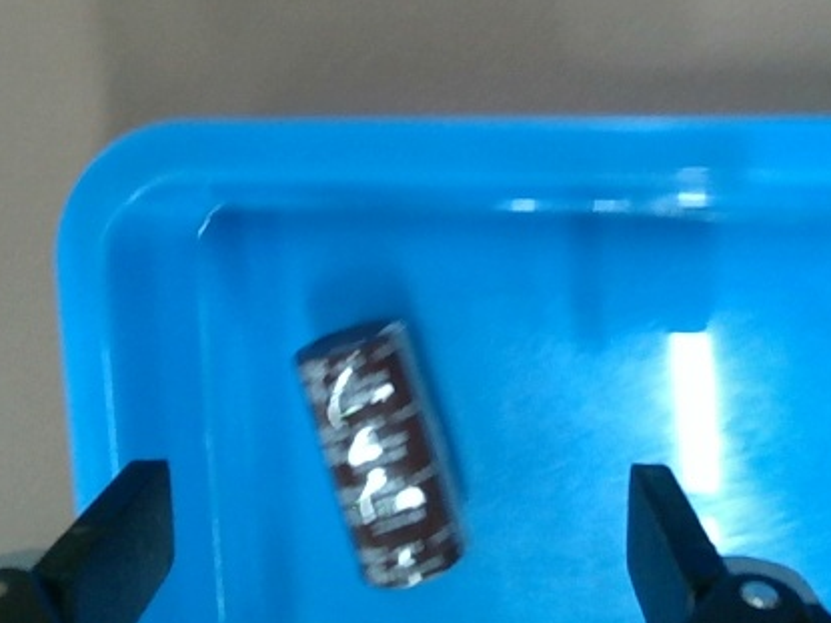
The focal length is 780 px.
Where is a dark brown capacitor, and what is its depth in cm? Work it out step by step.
Pixel: (381, 449)
Edge pixels: (347, 329), (426, 578)
Apparent size = √((426 − 347)² + (578 − 329)²) = 261 px
Physical size ≈ 6.8 cm
Distance from the camera = focal length × physical size / apparent size = 780 × 6.8 / 261 = 20.3 cm
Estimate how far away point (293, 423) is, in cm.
21.8
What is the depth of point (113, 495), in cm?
13.3
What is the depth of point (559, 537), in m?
0.210
